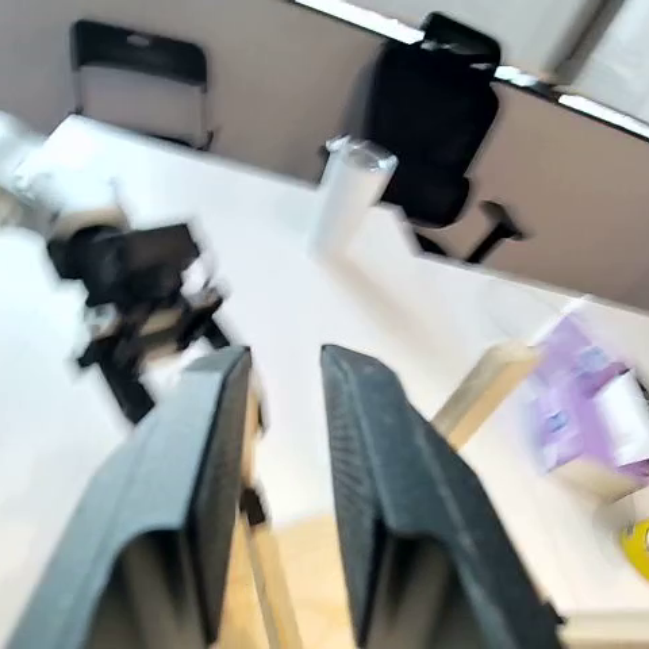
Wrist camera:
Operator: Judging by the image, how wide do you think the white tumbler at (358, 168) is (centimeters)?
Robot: 8 centimeters
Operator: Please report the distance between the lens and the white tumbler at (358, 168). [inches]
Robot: 22 inches
